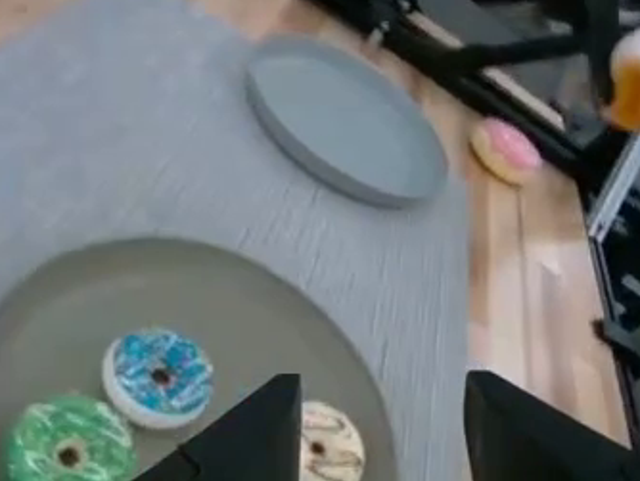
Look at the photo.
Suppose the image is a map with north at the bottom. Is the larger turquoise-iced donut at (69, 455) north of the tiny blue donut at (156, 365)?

yes

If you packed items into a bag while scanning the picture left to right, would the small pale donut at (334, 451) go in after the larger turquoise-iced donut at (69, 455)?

yes

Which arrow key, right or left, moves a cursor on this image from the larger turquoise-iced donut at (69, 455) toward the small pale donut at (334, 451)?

right

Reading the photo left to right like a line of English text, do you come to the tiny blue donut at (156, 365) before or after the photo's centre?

before

